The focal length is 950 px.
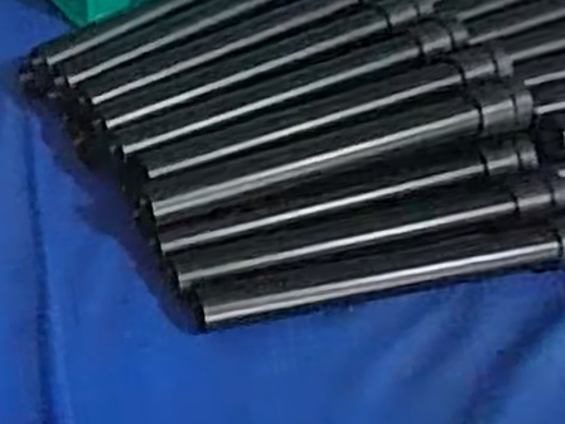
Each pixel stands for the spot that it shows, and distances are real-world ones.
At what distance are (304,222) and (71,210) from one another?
0.462 feet

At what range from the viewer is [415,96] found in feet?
2.026

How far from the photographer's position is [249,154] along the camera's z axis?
22.36 inches

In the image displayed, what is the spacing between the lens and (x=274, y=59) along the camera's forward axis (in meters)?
0.633

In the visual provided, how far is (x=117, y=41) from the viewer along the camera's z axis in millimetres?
627

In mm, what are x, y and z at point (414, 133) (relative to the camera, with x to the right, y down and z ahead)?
(76, -47, 600)

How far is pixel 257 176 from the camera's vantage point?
560mm

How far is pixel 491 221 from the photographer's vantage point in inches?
23.10

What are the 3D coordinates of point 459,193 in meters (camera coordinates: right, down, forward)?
(0.102, -0.010, 0.598)

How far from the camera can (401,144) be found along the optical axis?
0.596 meters

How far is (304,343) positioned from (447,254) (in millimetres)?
103

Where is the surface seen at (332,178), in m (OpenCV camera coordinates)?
(0.027, -0.019, 0.581)

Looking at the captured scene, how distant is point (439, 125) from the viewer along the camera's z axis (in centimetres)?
60.5

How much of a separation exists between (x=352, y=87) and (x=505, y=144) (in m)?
0.099

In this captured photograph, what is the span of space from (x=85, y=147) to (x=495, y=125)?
251mm

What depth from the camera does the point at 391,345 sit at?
53.3 cm

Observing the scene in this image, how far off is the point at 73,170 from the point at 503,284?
10.38 inches
